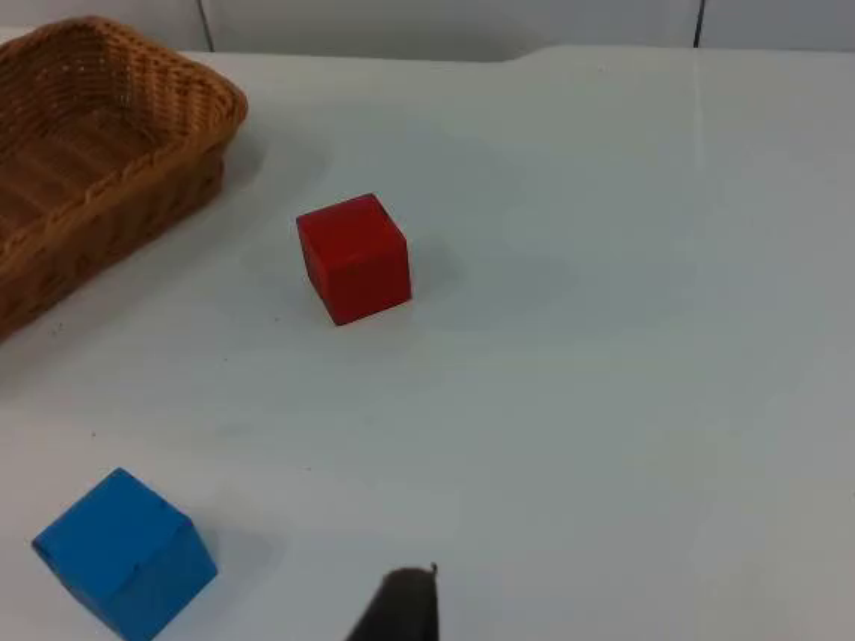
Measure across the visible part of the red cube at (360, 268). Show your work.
Real span ≈ 6.6 cm
Opposite edges: (338, 203), (375, 312)
Span in the image = sqrt((375 - 338)^2 + (312 - 203)^2) = 115 px
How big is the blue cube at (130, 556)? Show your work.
Real span ≈ 6.6 cm
Opposite edges: (76, 502), (181, 607)
Span in the image = sqrt((181 - 76)^2 + (607 - 502)^2) = 148 px
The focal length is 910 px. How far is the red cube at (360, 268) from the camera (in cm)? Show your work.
Depth = focal length * real span / span in the image = 910 * 6.6 / 115 = 52.2 cm
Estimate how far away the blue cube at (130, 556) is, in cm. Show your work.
Depth = focal length * real span / span in the image = 910 * 6.6 / 148 = 40.6 cm
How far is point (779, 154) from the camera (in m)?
0.63
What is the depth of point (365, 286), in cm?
52.1
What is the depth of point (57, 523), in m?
0.40
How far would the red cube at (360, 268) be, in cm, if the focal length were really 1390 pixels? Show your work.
Depth = focal length * real span / span in the image = 1390 * 6.6 / 115 = 79.8 cm
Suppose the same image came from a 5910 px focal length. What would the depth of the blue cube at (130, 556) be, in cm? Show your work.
Depth = focal length * real span / span in the image = 5910 * 6.6 / 148 = 263.6 cm
